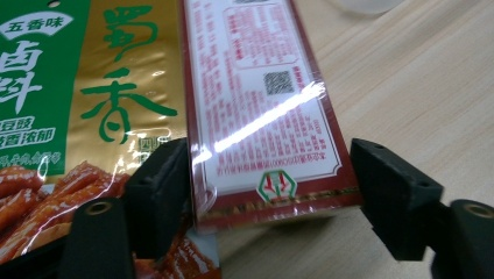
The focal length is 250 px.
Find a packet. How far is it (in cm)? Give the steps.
Location: (273, 173)
Opposite edges: (187, 117), (330, 104)
Size in pixels = sqrt((330 - 187)**2 + (117 - 104)**2) = 144 px
True size ~ 5.9 cm
Distance = focal length * true size / size in pixels = 250 * 5.9 / 144 = 10.2 cm
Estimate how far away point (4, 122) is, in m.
0.114
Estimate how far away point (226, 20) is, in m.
0.123
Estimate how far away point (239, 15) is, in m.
0.124
